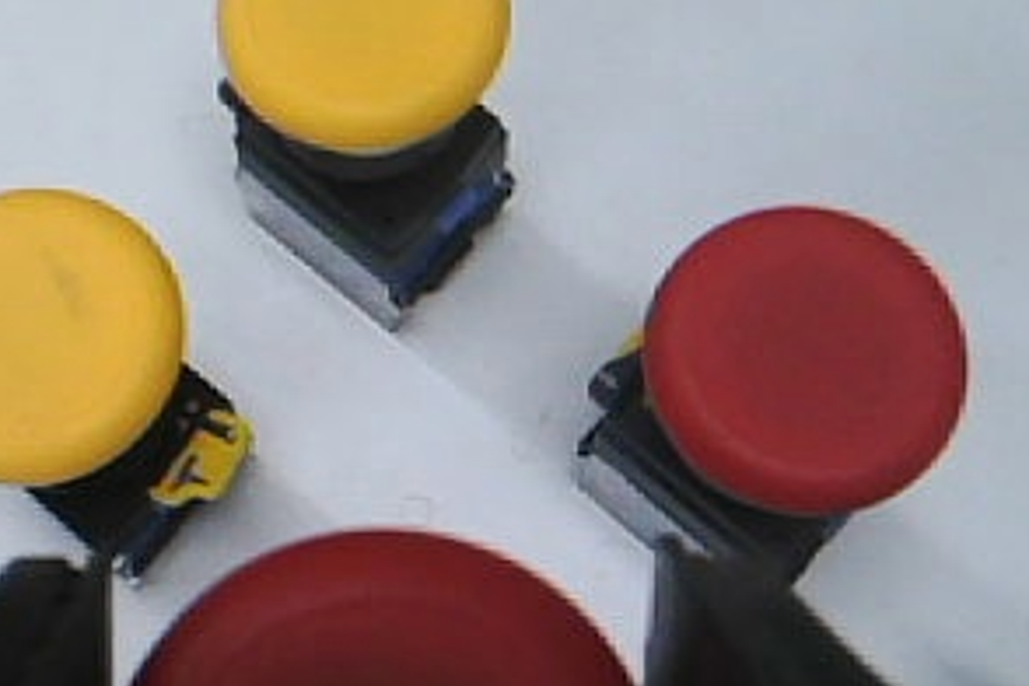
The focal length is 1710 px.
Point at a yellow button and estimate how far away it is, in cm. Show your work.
Location: (365, 5)
Edges: (218, 17), (509, 17)
Size in pixels = 509 - 218 = 291 px
Physical size ≈ 3.8 cm
Depth = focal length · physical size / size in pixels = 1710 · 3.8 / 291 = 22.3 cm
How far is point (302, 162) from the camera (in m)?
0.255
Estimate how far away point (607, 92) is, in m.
0.302
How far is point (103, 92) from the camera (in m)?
0.304
